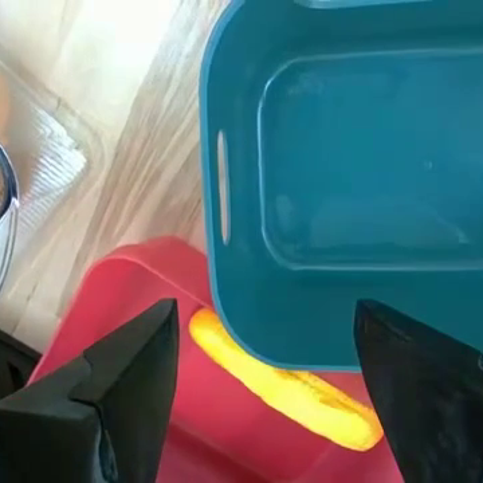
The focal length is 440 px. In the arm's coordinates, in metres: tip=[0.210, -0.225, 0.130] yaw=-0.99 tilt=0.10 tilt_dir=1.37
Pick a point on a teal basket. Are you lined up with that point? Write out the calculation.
Teal basket: pixel (424, 188)
Going straight down, the gripper lands at: (263, 212)
Offset right in the image ≈ 0.086 m
Offset up in the image ≈ 0.014 m
Image right, in the arm's axes = (cos(yaw), sin(yaw)) = (cos(-0.99), sin(-0.99)) = (0.549, -0.836)
Image up, in the arm's axes = (-sin(yaw), cos(yaw)) = (0.836, 0.549)
Move = offset right × image right + offset up × image up = 0.086 × (0.549, -0.836) + 0.014 × (0.836, 0.549) = (0.059, -0.064) m
New position = tip + move = (0.210, -0.225) + (0.059, -0.064) = (0.269, -0.289) m
Distance to move = √(0.059² + (-0.064)²) = 0.087 m
Lined up (within 0.02 m)? 0.087 ≥ 0.02, so no
